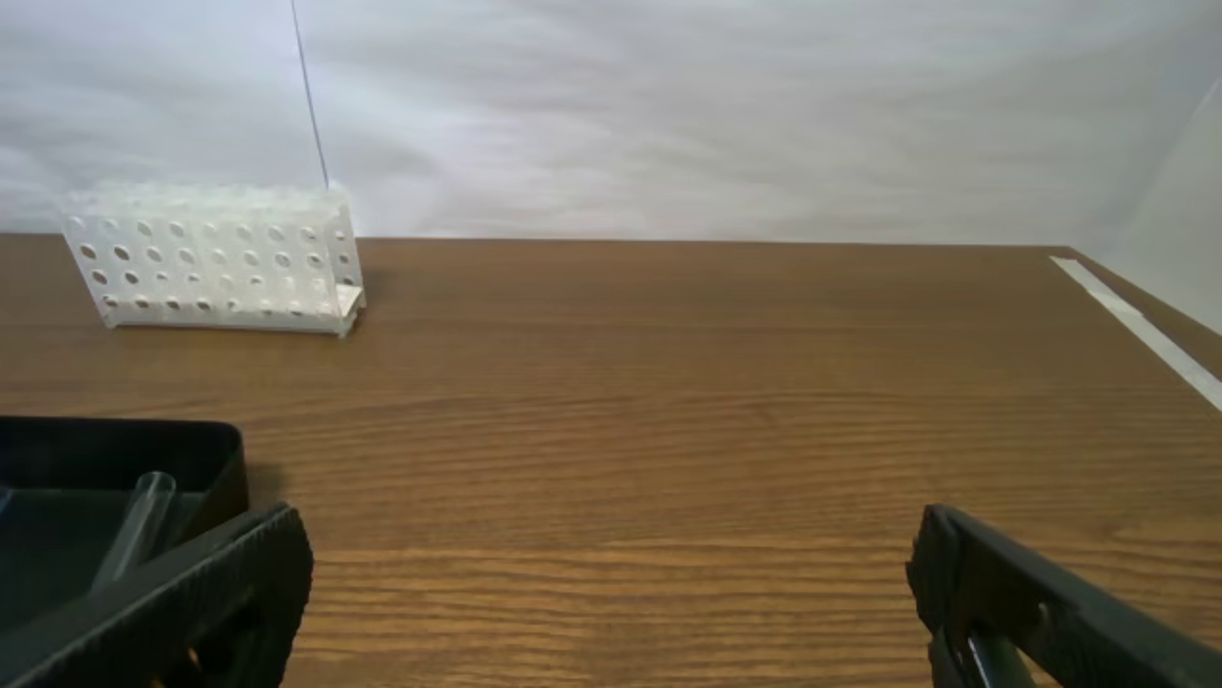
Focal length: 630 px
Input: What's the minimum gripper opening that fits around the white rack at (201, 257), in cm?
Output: 10.0cm or so.
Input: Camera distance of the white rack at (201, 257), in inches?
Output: I'd say 16.7in.
